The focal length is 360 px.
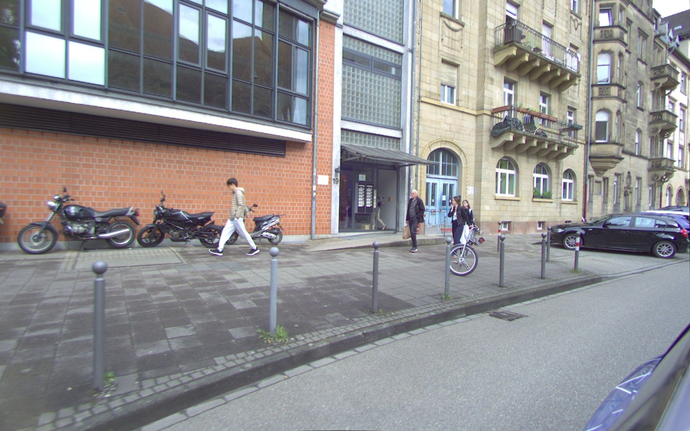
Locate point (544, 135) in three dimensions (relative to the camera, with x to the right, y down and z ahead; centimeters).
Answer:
(968, -347, 1695)

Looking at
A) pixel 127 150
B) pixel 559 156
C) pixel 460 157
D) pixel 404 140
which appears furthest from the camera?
pixel 559 156

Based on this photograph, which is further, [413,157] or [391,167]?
[391,167]

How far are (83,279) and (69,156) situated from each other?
4.04 meters

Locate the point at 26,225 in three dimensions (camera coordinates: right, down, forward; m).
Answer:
(-6.56, 0.29, 7.45)

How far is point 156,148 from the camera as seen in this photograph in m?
9.16

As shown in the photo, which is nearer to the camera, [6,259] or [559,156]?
[6,259]

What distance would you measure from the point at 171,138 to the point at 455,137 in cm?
1140

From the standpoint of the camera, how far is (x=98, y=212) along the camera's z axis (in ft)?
26.5

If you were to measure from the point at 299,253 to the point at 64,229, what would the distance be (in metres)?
5.13

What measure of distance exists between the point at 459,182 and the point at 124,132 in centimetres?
1299

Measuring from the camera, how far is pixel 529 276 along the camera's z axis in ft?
24.7

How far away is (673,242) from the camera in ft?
39.5

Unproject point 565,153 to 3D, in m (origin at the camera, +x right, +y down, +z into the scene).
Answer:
(12.26, -3.03, 19.39)

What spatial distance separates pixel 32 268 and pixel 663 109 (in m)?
39.0

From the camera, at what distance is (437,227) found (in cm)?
1548

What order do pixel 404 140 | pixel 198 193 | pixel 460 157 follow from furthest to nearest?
pixel 460 157
pixel 404 140
pixel 198 193

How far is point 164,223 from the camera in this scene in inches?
340

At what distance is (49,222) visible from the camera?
7.67 m

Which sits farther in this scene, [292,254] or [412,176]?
[412,176]

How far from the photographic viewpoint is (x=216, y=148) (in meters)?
9.95

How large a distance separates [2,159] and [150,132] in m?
2.92

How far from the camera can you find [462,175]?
16.0 meters
